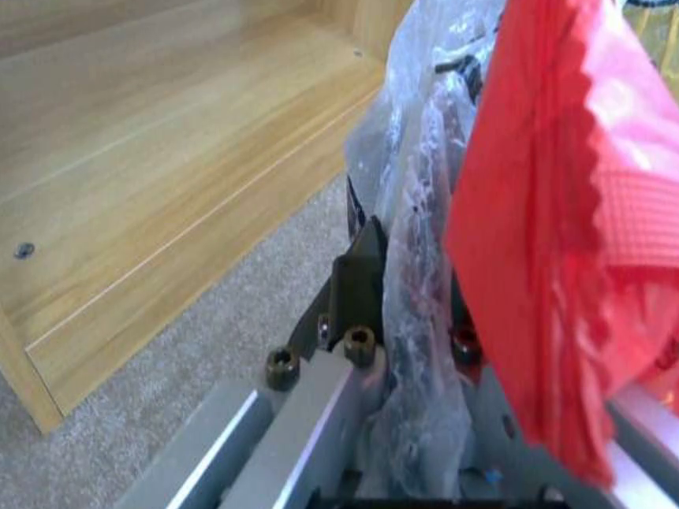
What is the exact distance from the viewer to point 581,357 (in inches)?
2.46

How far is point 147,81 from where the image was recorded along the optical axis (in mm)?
472

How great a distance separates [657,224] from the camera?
0.197ft

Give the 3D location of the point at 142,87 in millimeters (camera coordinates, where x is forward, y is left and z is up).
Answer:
(465, 236, 151)

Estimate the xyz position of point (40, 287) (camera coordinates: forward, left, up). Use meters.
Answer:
(0.307, 0.235, -0.020)

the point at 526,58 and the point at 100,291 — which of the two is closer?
the point at 526,58

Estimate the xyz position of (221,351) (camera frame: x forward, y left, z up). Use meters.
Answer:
(0.406, 0.123, -0.076)

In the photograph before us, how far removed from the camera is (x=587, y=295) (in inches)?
2.43

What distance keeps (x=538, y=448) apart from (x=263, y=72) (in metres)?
0.531

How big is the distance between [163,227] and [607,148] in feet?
1.209

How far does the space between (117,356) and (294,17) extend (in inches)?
18.88

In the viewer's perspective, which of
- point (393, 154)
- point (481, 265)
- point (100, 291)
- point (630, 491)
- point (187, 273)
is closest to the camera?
point (630, 491)

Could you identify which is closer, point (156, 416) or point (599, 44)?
point (599, 44)

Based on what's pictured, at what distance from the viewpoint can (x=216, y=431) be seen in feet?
0.248

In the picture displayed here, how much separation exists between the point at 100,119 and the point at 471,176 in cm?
45.4

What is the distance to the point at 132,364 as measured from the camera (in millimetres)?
380

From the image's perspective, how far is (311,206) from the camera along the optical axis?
0.549 meters

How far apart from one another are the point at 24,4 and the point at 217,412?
0.646m

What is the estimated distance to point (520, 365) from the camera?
73mm

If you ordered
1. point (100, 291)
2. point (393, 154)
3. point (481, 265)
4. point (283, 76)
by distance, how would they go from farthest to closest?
1. point (283, 76)
2. point (100, 291)
3. point (393, 154)
4. point (481, 265)

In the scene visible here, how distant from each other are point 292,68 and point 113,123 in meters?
0.244

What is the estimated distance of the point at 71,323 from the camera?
12.06 inches

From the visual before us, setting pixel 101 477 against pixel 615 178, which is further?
pixel 101 477
